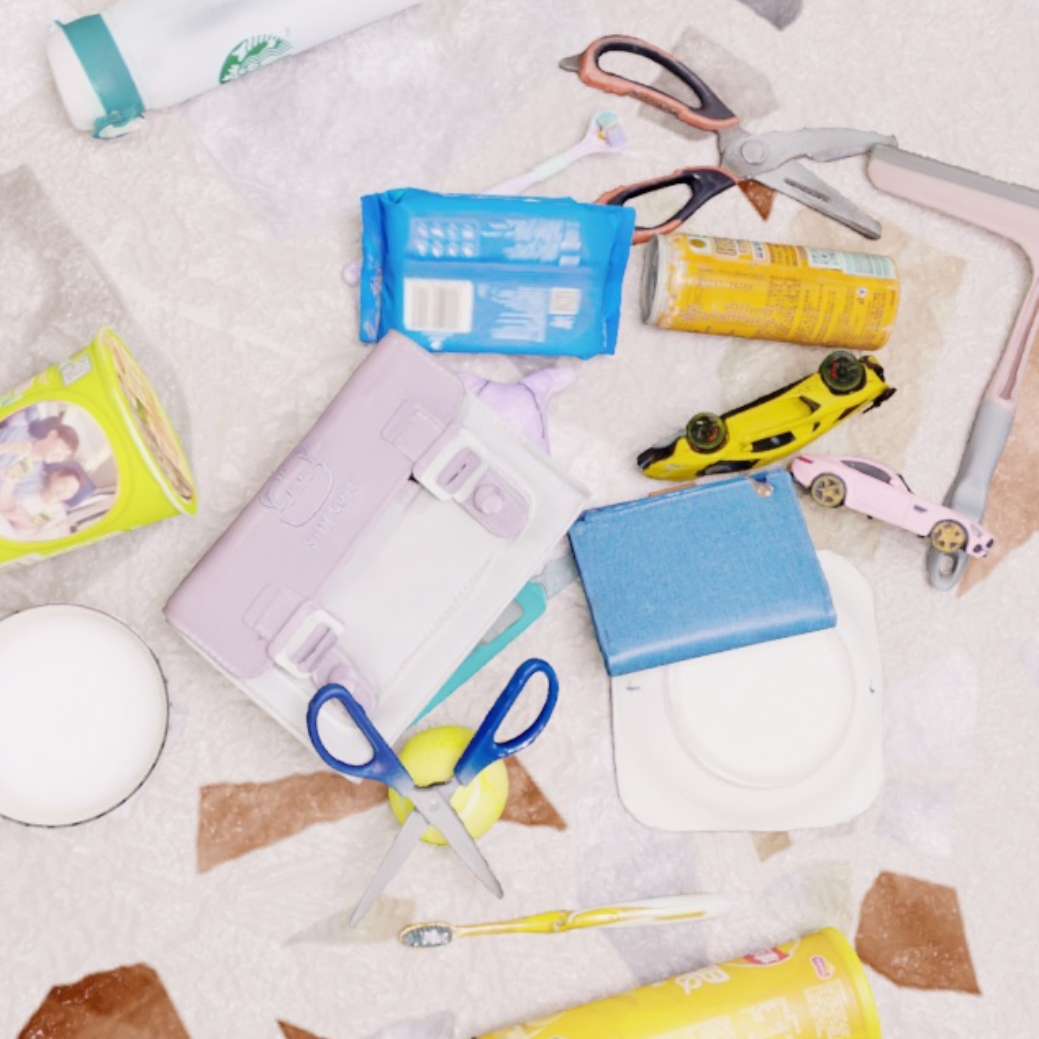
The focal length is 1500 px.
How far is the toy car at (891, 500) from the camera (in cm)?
86.9
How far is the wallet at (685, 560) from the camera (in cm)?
84.7
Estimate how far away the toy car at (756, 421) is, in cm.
87.3
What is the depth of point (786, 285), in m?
0.862
